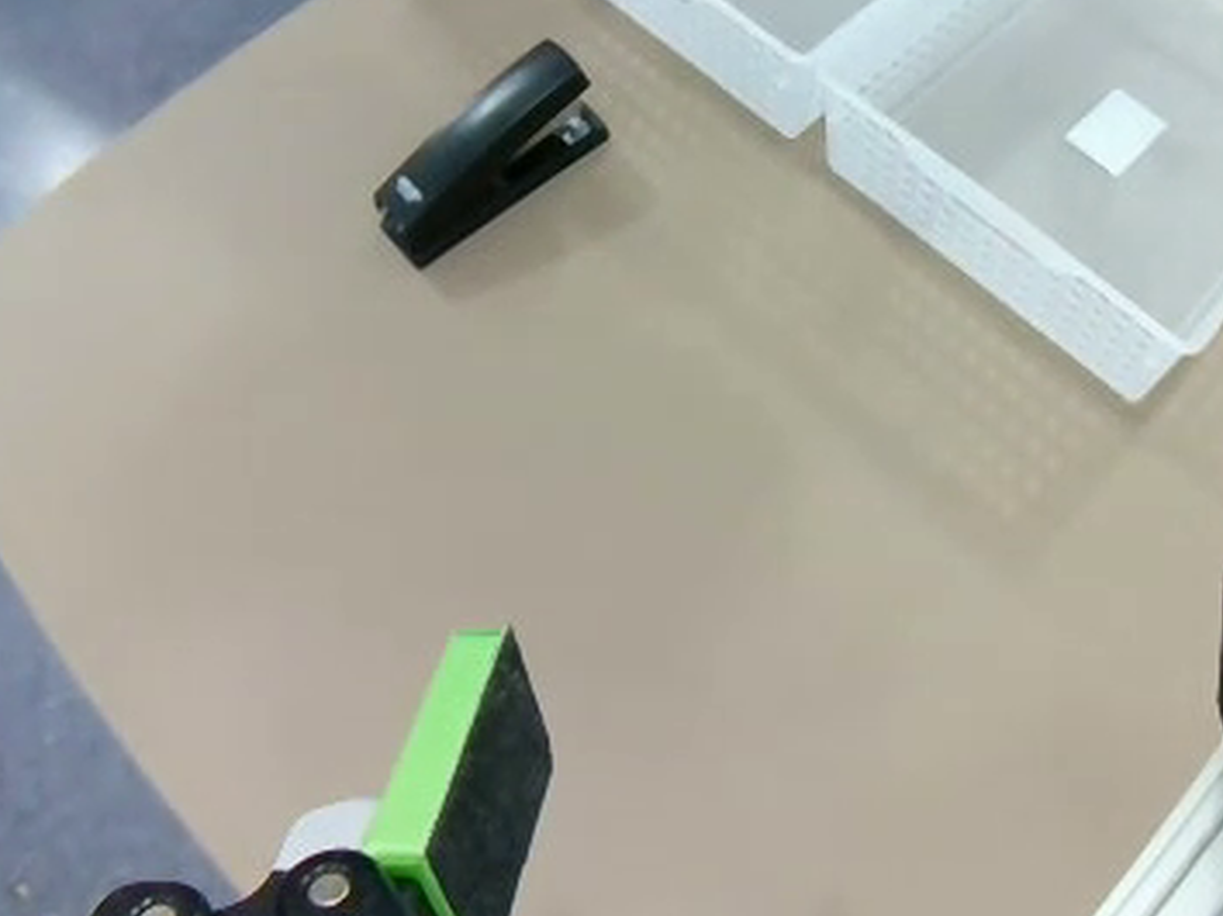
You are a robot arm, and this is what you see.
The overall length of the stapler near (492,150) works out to 119 mm.
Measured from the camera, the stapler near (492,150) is 562 mm away.
